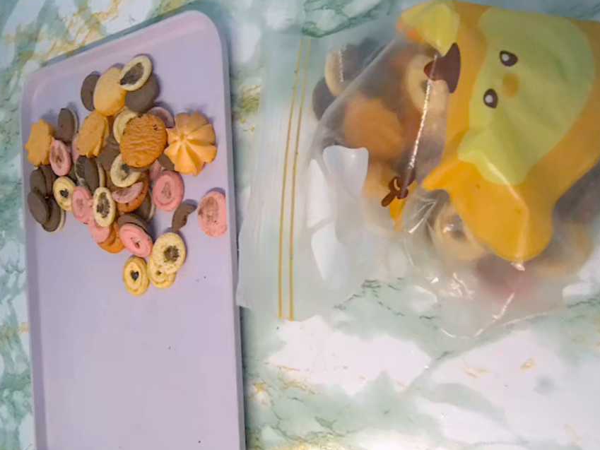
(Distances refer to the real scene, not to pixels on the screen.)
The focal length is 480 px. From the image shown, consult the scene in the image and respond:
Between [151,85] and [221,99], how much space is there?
0.07 m

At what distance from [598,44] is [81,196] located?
374 mm

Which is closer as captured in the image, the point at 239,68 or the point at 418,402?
the point at 418,402

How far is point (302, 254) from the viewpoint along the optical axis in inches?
8.49

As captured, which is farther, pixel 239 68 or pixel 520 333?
pixel 239 68

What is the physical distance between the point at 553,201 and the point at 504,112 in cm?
4.0

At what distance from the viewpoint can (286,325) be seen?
1.039ft

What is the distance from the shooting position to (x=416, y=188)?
0.23 meters

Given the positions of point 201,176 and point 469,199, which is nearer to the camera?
point 469,199

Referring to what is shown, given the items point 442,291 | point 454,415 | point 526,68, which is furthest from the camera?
point 454,415

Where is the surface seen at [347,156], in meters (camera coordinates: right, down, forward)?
(0.022, -0.030, 0.224)

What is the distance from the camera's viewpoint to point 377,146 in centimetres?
25.2

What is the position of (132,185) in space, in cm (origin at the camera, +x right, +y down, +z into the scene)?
(-13.1, -2.9, 36.6)

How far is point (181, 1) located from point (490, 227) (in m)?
0.29

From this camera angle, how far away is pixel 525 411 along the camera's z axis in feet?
0.81

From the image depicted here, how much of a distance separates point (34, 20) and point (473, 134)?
1.515 ft

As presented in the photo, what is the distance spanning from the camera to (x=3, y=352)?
50.9 centimetres

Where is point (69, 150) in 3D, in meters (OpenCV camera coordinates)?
(-0.211, -0.064, 0.425)

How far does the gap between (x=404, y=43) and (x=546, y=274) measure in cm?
12.2

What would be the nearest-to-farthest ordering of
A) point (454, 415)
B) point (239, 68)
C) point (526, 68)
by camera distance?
point (526, 68) < point (454, 415) < point (239, 68)

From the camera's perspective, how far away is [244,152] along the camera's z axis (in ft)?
1.09

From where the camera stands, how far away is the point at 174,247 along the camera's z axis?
0.36 metres

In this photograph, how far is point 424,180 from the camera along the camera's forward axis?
226 mm
